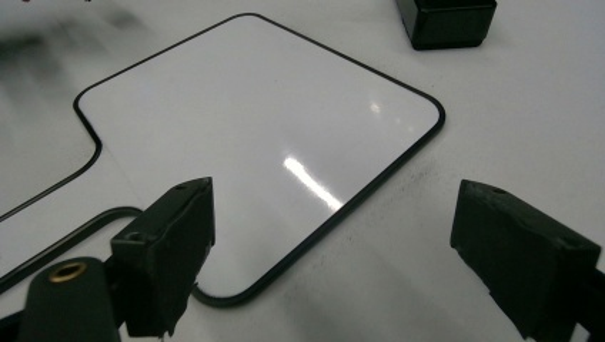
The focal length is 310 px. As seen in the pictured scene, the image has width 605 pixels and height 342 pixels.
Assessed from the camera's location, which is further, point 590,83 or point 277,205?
point 590,83

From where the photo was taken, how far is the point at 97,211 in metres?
0.16

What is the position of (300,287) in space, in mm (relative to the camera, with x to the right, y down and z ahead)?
(-1, 47, 125)

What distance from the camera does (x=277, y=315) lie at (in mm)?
119

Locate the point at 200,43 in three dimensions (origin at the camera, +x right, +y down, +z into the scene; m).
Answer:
(-0.083, -0.104, 0.252)

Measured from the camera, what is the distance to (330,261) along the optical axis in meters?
0.13

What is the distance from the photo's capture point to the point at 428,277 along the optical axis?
122 mm

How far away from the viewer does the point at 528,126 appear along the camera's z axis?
16.5 cm

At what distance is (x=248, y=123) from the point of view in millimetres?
185

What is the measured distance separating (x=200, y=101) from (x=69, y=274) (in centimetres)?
16.0

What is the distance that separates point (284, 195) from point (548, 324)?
0.11 m

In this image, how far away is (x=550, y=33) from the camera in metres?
0.21

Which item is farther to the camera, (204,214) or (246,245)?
(246,245)

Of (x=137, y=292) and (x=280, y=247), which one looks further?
(x=280, y=247)

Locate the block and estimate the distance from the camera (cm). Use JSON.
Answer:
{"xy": [447, 22], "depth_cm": 20.0}

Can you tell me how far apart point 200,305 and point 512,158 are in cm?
16.0

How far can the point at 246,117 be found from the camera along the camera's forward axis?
189mm

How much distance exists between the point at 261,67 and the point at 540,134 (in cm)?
17.3
